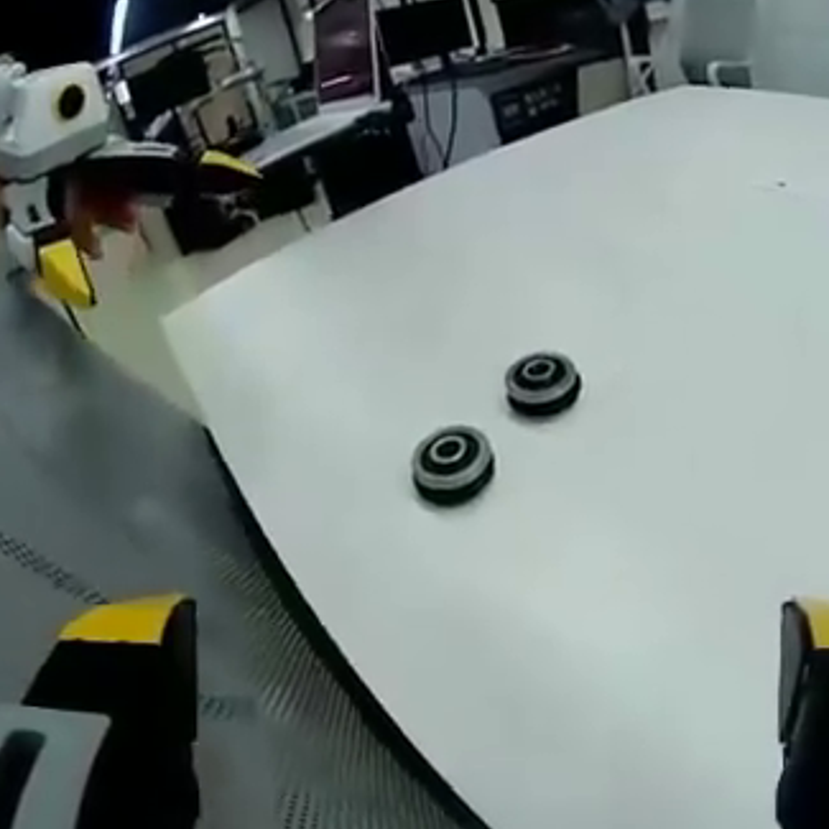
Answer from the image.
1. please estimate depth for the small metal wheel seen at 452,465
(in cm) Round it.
27
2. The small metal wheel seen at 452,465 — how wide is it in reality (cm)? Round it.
4
